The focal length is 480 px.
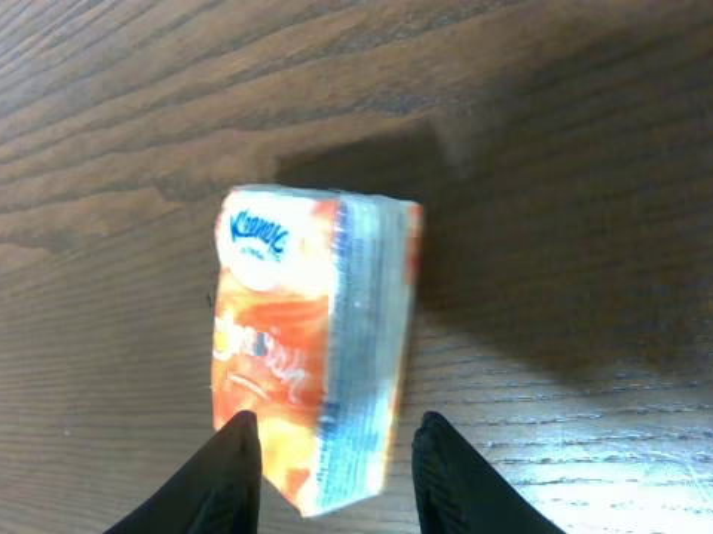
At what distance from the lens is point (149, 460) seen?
0.623 ft

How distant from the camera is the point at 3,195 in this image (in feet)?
0.738

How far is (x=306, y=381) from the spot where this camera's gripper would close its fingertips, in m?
0.014

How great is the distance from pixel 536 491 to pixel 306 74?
129 mm

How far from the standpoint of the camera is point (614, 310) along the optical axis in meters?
0.111

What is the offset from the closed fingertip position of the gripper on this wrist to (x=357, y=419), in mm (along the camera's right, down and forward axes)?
(6, 1, 15)

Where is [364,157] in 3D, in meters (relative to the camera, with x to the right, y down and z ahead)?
(0.002, -0.031, 0.136)

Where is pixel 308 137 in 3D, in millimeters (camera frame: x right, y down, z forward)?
(-15, -39, 143)

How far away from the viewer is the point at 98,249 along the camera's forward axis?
19.4 centimetres

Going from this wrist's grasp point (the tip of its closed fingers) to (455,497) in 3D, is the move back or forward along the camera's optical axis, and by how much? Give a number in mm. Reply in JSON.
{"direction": "back", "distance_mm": 32}

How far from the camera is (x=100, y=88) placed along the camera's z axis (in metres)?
0.185

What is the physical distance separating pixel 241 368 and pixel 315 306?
0.091 feet

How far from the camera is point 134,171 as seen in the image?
180 mm

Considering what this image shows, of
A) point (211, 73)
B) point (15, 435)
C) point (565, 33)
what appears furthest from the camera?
point (15, 435)

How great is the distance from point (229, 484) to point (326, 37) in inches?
4.67

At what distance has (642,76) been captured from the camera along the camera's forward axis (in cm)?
10.5

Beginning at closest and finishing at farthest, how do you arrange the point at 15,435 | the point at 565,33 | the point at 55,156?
the point at 565,33 < the point at 55,156 < the point at 15,435

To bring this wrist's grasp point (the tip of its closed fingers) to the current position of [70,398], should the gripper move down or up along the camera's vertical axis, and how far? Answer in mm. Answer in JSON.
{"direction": "down", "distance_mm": 26}

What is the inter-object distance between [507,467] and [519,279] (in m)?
0.048

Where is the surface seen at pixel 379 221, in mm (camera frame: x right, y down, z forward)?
(5, -10, 106)

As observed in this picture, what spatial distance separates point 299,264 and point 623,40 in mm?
84

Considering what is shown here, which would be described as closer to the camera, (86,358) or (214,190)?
(214,190)

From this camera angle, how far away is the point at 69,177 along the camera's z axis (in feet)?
0.654

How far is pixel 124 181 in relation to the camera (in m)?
0.183

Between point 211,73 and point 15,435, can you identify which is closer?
point 211,73

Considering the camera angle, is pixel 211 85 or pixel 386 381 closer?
pixel 386 381

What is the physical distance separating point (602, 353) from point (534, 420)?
0.077 ft
